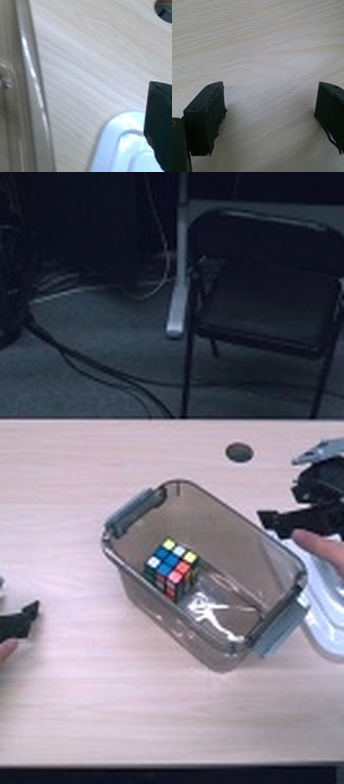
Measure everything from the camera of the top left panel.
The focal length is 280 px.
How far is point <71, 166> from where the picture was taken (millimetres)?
Estimated at 275 millimetres.
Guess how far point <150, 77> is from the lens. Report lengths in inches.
13.1 inches.
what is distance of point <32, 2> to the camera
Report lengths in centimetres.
Roughly 36.3 centimetres.
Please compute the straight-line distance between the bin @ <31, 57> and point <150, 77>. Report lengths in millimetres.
Roughly 192 millimetres.
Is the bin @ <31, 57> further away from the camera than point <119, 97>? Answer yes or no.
no
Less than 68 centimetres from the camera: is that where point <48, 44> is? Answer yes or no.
yes
